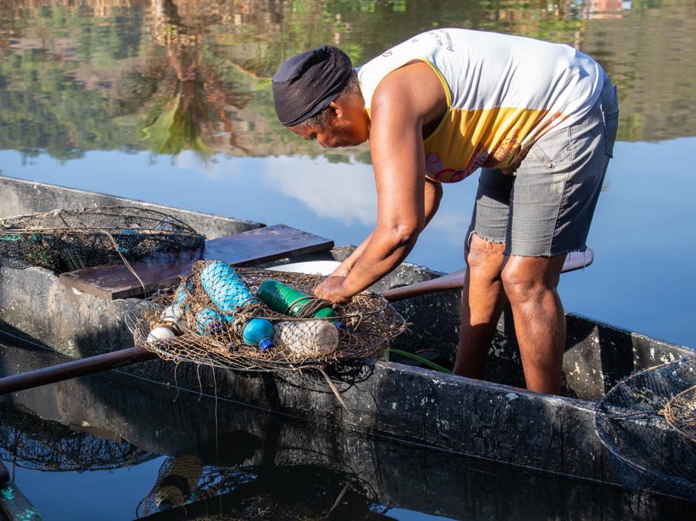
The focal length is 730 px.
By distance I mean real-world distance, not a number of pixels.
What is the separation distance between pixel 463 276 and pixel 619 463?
1279 mm

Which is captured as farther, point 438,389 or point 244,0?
point 244,0

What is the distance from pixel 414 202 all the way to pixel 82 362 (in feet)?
4.65

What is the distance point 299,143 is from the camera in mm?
8834

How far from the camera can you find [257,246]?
161 inches

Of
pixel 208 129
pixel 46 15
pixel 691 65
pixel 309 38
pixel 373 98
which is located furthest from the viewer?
pixel 46 15

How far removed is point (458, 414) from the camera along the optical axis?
2.60 metres

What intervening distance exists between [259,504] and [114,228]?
1.76 metres

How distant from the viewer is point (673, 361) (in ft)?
8.19

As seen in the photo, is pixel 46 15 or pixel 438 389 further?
pixel 46 15

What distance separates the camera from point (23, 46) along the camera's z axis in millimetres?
15818

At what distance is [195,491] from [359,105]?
1594mm

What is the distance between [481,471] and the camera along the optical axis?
2706 mm

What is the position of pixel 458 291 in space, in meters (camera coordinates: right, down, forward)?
(0.51, 0.14, 3.39)

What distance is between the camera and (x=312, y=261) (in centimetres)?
389

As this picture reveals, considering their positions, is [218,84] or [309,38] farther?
[309,38]

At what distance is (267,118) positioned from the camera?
402 inches

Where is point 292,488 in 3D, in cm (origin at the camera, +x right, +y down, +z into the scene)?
(-21, 88, 283)

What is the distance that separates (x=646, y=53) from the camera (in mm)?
13178

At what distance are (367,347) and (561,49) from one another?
1228 mm

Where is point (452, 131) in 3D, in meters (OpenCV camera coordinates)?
(0.32, -0.39, 2.24)

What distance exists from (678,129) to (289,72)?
7430 millimetres

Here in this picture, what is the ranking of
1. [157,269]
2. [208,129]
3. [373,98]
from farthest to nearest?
[208,129], [157,269], [373,98]
